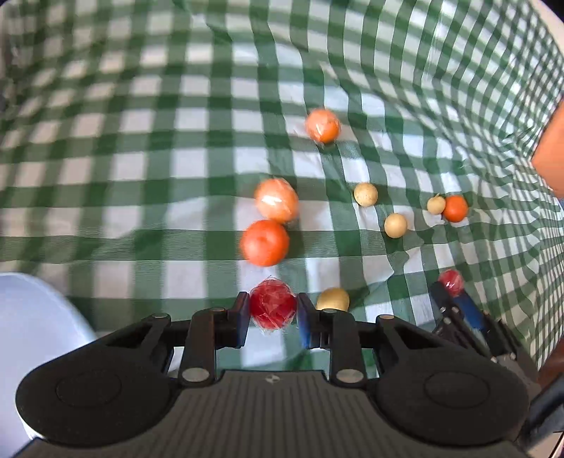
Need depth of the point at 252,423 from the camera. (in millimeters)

44

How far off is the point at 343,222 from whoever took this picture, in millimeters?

257

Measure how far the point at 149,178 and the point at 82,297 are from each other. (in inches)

4.8

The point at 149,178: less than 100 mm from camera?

no

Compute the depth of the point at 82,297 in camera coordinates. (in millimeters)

167

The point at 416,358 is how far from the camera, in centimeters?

6.2

